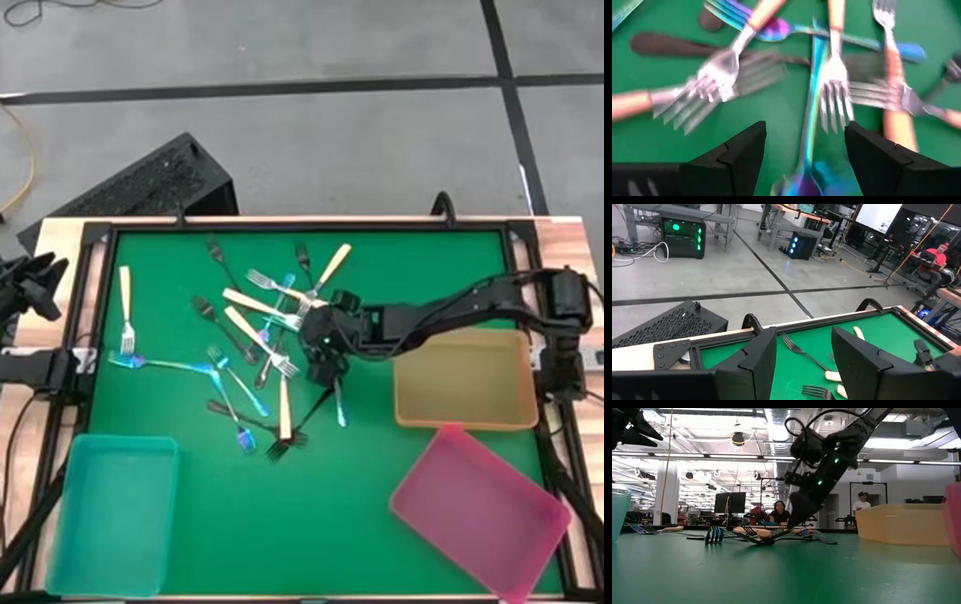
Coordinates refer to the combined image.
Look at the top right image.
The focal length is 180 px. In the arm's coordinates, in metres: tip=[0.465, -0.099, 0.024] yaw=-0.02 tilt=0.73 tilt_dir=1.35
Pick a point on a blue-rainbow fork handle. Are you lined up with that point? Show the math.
Blue-rainbow fork handle: at (809, 138)
Spot straight below the gripper: (793, 137)
Gap right in the picture ≈ 0.013 m
Gap up in the picture ≈ -0.002 m
Picture right, in the arm's axes = (cos(yaw), sin(yaw)) = (cos(-0.02), sin(-0.02)) = (1.000, -0.020)
Picture up, in the arm's axes = (-sin(yaw), cos(yaw)) = (0.020, 1.000)
Move = gap right * picture right + gap up * picture up = 0.013 * (1.000, -0.020) + (-0.002) * (0.020, 1.000) = (0.013, -0.002) m
Target = tip + move = (0.465, -0.099) + (0.013, -0.002) = (0.478, -0.101) m
Length of the move = sqrt(0.013^2 + (-0.002)^2) = 0.013 m
Lined up (within 0.02 m)? 0.013 < 0.02, so yes
